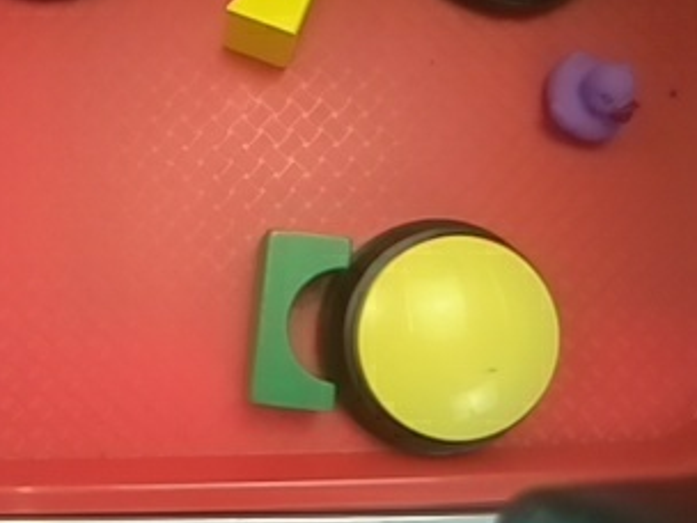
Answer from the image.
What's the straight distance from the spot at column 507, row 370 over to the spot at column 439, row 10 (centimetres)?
Approx. 16.0 centimetres.
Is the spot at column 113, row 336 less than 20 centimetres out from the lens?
Nope.
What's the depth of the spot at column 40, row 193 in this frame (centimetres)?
Approx. 30.4 centimetres.
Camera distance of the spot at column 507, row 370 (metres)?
Approx. 0.290 metres.
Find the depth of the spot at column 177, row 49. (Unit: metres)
Approx. 0.324 metres.
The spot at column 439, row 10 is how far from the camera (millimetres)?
Approx. 346 millimetres.
